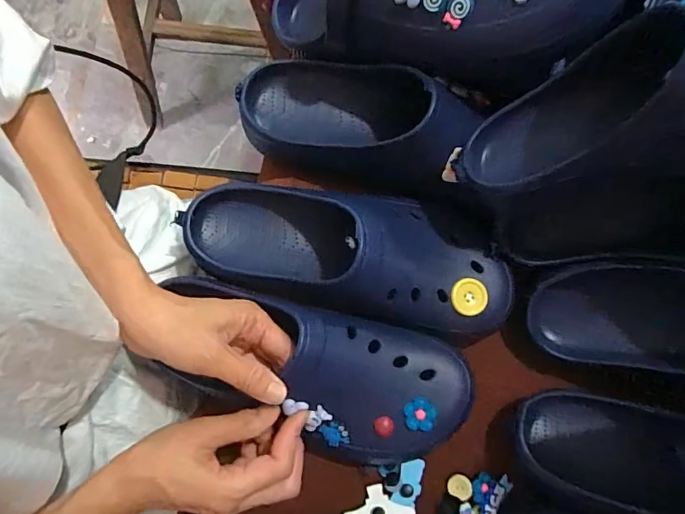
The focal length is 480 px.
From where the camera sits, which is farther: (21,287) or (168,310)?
(168,310)

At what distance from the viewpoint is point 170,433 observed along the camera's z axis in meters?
0.333

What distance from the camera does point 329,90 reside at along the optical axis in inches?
17.94

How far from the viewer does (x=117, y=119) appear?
1213mm

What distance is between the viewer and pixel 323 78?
45.0 cm

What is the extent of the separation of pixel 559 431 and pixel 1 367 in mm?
397

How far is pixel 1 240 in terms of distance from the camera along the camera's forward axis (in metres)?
0.219

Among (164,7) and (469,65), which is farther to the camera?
(164,7)

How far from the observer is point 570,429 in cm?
40.0

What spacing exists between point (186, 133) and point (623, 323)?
1.067 m

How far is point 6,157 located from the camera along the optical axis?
26.8 cm

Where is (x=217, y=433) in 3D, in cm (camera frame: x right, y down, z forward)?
(-8.8, 12.4, 33.7)

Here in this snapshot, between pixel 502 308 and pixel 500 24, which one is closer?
pixel 500 24

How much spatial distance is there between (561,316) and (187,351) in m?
0.312

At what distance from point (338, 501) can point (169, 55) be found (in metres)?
1.094

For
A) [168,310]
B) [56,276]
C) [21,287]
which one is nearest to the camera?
[21,287]

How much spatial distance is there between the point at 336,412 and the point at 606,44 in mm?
309

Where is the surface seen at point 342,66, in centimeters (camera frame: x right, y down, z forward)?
(0.0, -17.2, 43.7)

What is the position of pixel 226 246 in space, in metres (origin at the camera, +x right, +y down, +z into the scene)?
(-0.102, -0.009, 0.424)

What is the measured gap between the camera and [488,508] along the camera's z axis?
405 millimetres

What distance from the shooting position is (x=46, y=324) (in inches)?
9.89

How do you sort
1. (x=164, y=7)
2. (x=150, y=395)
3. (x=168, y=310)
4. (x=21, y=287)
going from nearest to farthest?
(x=21, y=287) → (x=168, y=310) → (x=150, y=395) → (x=164, y=7)

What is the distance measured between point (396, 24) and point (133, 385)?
36.2cm
